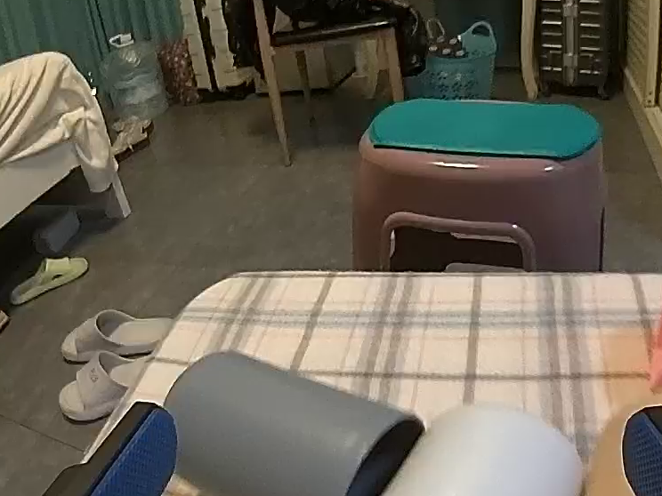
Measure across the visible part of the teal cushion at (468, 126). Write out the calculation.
Actual span: about 31.0 cm
Opposite edges: (371, 122), (600, 133)
Span in pixels = sqrt((600 - 371)^2 + (133 - 122)^2) = 229 px
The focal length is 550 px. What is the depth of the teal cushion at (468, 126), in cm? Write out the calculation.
Distance = focal length * actual span / span in pixels = 550 * 31.0 / 229 = 74.5 cm
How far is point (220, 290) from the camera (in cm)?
38.5
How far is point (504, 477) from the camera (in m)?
0.166
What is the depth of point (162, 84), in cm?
259.8
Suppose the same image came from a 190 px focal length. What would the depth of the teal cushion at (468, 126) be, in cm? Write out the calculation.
Distance = focal length * actual span / span in pixels = 190 * 31.0 / 229 = 25.7 cm
